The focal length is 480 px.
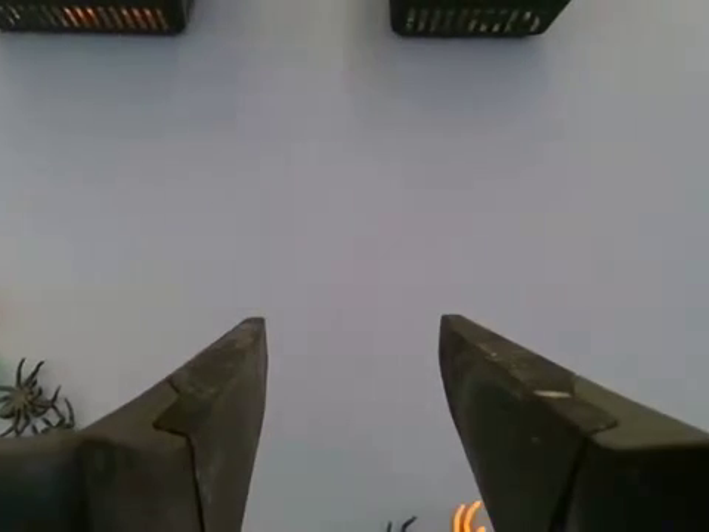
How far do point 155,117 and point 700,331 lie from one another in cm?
27.8

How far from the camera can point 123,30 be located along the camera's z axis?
27.5cm

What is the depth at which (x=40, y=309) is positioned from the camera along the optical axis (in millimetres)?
203

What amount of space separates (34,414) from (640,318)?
0.256 metres

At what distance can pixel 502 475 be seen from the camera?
0.269 feet

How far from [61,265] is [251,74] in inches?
5.76

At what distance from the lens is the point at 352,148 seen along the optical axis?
9.80 inches

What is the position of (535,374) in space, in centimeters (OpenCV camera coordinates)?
(2.8, 1.7, 7.8)

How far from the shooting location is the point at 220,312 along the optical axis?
0.207 m

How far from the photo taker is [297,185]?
0.238 m

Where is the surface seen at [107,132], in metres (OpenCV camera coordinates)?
(-0.135, -0.073, 0.248)

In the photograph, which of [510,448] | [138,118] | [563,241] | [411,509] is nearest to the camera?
[510,448]

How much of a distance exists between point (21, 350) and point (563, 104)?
294mm

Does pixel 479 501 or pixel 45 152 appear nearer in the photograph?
pixel 479 501

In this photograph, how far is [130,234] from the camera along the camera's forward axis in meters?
0.222

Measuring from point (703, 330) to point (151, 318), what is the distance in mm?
236

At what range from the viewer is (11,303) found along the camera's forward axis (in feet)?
0.667

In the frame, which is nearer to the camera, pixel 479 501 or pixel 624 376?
pixel 479 501

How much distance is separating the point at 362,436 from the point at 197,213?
0.421 ft

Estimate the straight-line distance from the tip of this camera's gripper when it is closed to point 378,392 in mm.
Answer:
93

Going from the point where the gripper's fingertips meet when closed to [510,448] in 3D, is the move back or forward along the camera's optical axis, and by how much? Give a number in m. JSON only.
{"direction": "back", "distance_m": 0.030}

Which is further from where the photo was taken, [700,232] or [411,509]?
[700,232]

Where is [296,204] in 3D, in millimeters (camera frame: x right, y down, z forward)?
(-29, -30, 233)

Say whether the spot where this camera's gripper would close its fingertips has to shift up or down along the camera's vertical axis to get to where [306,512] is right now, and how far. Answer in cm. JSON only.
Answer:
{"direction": "down", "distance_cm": 7.3}

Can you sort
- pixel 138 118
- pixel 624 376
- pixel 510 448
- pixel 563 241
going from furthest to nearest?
pixel 138 118 > pixel 563 241 > pixel 624 376 > pixel 510 448

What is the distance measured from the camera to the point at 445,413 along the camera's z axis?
195 millimetres

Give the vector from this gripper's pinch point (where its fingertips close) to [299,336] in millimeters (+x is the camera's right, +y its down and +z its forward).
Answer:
(-23, 12, 95)
